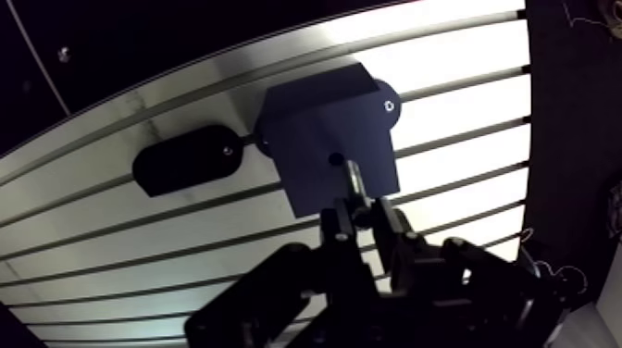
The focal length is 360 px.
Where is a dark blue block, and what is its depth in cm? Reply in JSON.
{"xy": [324, 139], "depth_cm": 21.3}
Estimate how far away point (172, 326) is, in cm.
43.1
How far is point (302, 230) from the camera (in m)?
0.342
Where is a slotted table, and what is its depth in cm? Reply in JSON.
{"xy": [462, 120], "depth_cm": 28.0}
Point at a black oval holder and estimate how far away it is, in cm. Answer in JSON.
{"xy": [185, 159], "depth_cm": 28.4}
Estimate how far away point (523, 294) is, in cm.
9.6
